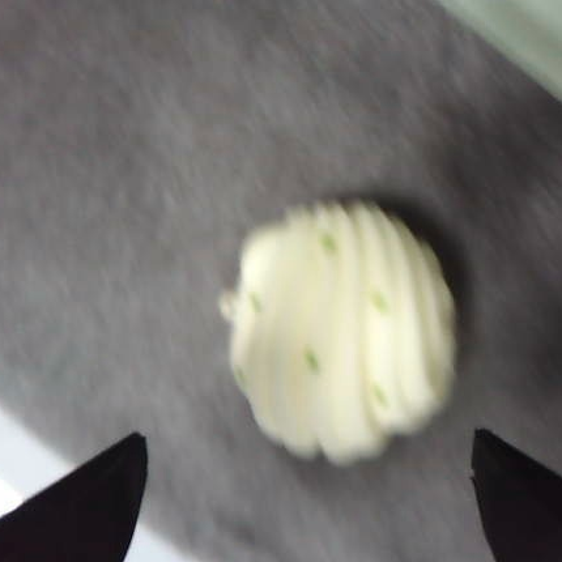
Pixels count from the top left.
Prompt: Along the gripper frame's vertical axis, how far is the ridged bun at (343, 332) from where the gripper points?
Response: 21 mm up

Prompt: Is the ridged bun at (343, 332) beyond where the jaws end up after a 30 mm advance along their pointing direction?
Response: No

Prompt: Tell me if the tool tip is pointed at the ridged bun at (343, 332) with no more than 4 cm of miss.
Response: Yes

